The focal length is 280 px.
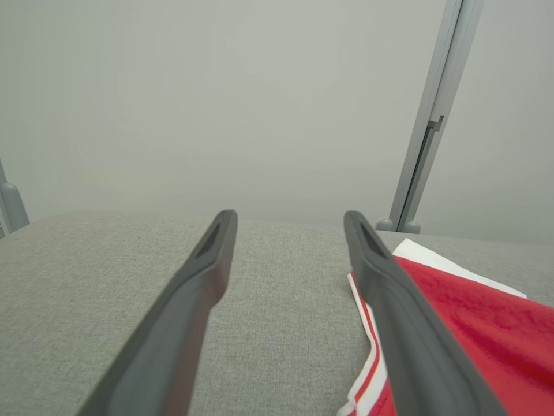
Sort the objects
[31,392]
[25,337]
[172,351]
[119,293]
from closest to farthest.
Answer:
1. [172,351]
2. [31,392]
3. [25,337]
4. [119,293]

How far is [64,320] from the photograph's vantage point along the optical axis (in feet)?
0.807

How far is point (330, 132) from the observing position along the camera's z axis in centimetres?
61.2

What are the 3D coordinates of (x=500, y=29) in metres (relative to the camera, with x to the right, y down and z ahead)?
(0.420, -0.338, 0.484)

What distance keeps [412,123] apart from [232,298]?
53.0 cm

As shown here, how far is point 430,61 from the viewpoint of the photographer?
0.528m

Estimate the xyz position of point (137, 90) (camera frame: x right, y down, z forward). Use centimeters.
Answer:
(-29.5, -24.7, 60.8)

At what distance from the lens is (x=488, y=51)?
50.4cm

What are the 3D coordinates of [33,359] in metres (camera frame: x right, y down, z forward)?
(-0.178, 0.111, 0.214)

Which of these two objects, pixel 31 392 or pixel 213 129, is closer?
pixel 31 392

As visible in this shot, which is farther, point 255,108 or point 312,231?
point 255,108

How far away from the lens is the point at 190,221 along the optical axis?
42.3cm

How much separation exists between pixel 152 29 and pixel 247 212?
1.415 ft

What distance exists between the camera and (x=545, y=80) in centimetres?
51.3

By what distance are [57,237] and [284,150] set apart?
16.98 inches

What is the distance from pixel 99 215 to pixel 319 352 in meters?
0.388

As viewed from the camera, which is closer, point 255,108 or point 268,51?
point 268,51

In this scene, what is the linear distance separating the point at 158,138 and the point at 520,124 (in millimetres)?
796

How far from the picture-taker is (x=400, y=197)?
0.671m

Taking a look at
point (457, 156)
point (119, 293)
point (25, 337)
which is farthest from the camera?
point (457, 156)

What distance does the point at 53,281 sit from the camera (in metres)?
0.287

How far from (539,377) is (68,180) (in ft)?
2.986

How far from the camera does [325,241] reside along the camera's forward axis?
37.6 cm
